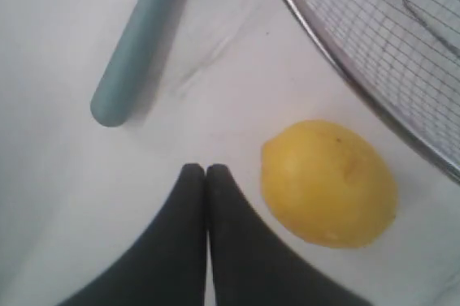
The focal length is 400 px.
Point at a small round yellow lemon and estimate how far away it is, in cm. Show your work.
Position in the image: (328, 187)
Endpoints: (278, 219), (376, 152)
Size in pixels = √((376 - 278)² + (219 - 152)²) = 119 px
Actual size ≈ 5.3 cm
Depth = focal length × actual size / size in pixels = 400 × 5.3 / 119 = 17.8 cm
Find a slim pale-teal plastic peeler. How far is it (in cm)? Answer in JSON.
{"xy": [123, 79], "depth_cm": 22.4}
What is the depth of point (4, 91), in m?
0.26
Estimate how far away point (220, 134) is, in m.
0.23
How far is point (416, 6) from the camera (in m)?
0.20
